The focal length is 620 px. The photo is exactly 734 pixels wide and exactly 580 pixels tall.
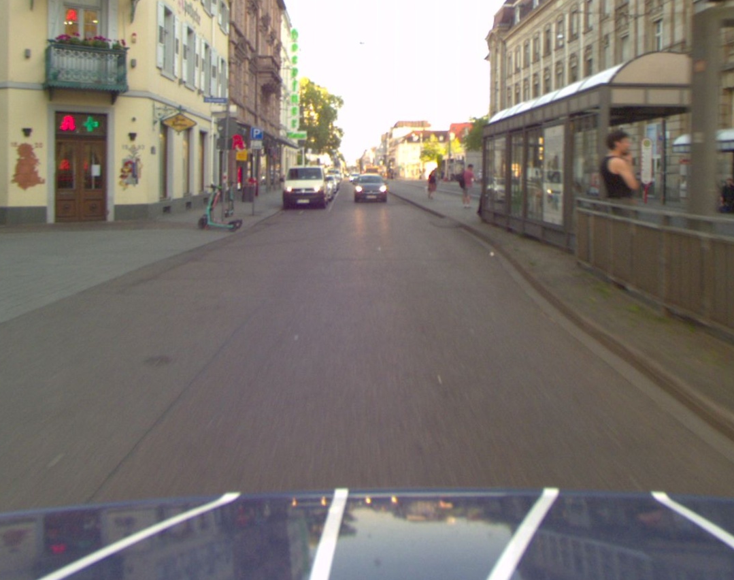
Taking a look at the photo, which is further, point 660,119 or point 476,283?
point 660,119

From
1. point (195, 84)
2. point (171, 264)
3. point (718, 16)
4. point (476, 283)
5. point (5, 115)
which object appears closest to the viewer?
point (718, 16)

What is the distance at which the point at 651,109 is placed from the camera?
846 cm

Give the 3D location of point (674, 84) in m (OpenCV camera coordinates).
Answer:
(4.27, -2.87, 8.42)

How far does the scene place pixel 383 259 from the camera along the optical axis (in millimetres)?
11737

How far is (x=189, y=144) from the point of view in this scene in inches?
892

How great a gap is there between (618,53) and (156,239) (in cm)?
3569

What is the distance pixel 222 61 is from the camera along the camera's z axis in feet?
86.8

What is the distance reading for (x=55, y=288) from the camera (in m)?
8.84

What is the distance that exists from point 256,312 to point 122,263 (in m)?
4.84

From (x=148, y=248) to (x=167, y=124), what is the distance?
240 inches

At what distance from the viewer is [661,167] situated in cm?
3412

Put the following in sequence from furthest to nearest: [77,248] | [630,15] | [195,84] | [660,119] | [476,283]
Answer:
[630,15] → [195,84] → [77,248] → [660,119] → [476,283]

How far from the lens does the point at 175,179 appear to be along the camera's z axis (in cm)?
2043

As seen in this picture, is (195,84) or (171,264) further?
(195,84)

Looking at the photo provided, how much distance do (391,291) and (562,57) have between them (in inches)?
1969

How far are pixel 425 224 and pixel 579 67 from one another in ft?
119

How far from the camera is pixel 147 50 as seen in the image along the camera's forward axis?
55.1 ft

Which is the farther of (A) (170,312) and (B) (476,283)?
(B) (476,283)

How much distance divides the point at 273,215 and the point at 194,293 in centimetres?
1518

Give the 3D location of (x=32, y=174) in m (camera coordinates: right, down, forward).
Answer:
(-8.91, -3.06, 15.81)

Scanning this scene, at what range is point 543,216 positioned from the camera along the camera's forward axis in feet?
36.8

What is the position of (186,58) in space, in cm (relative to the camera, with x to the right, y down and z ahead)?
(-640, -810, 2050)
